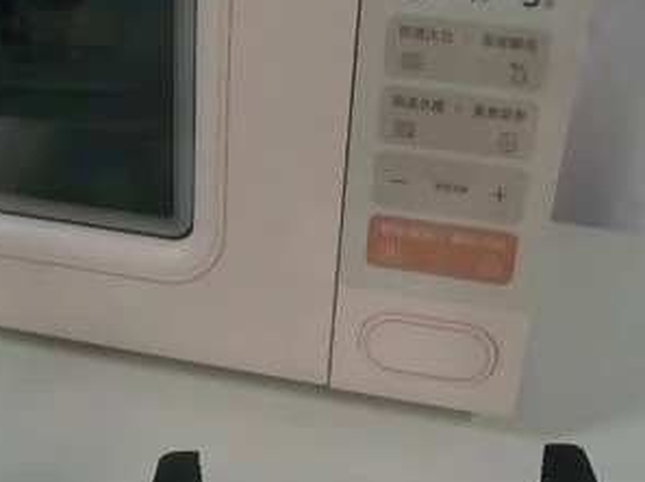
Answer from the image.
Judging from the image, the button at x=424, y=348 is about 0.056 m long.
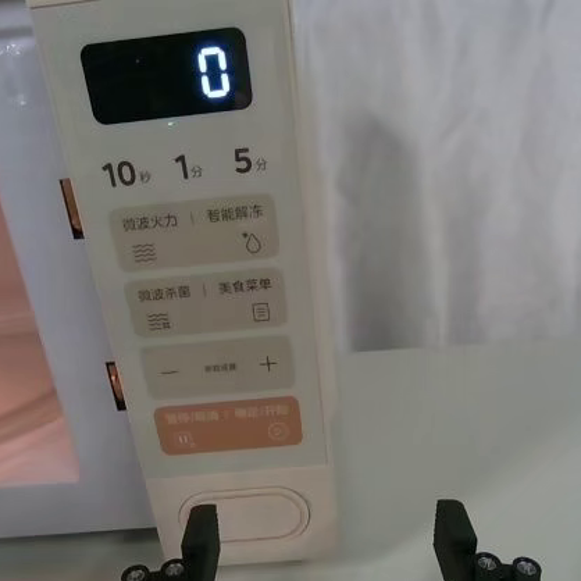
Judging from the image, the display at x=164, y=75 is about 0.052 m long.
